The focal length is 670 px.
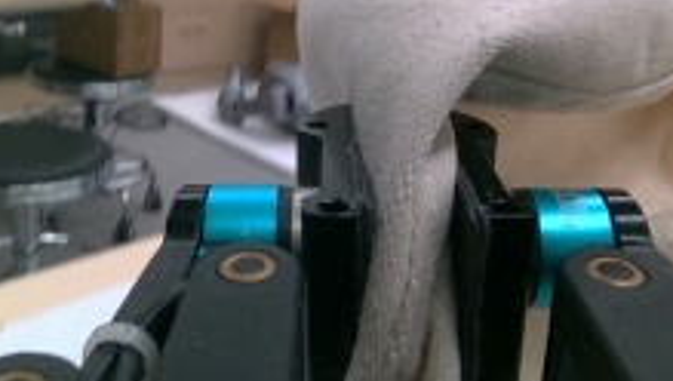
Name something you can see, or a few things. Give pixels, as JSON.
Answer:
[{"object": "cream cloth bag", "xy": [659, 167]}]

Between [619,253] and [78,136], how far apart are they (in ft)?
4.45

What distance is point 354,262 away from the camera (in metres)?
0.08

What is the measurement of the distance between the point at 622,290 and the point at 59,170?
120.3 cm

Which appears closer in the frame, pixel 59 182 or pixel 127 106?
pixel 59 182

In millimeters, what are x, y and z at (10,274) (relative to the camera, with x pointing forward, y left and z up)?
(1487, 724, -186)

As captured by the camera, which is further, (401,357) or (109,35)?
(109,35)

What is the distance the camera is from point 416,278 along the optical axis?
8.5 cm

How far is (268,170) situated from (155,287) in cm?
224.3

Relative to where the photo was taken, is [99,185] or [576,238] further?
[99,185]

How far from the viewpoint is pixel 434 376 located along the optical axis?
0.291 ft

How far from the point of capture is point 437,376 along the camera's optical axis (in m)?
0.09

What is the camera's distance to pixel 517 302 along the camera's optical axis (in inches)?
3.23

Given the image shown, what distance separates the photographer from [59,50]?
1.72 m

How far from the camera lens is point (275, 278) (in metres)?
0.07

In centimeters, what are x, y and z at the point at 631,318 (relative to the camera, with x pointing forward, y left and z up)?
(6.6, -2.8, -1.2)

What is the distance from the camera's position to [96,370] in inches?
2.49
